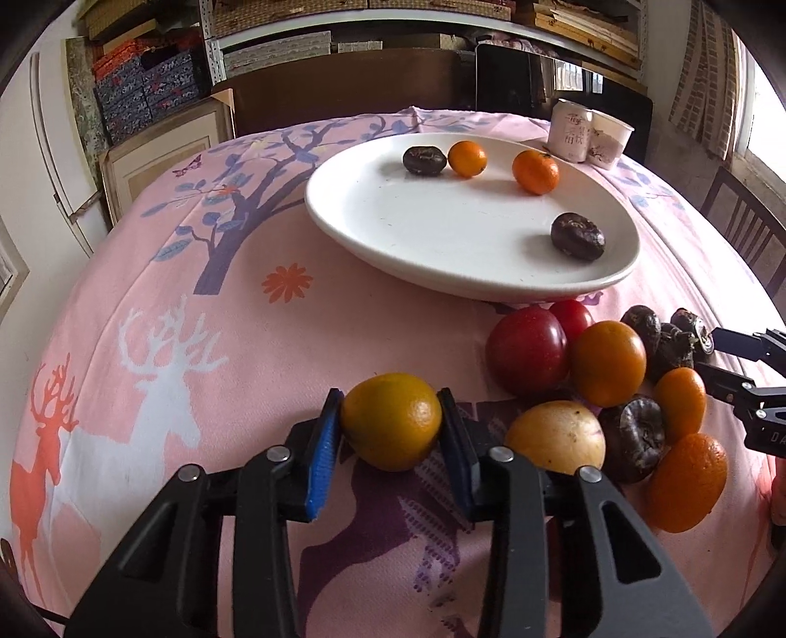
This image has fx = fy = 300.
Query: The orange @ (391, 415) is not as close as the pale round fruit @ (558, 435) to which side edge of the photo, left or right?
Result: right
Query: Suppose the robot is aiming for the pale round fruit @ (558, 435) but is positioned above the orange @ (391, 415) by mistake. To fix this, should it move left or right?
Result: right
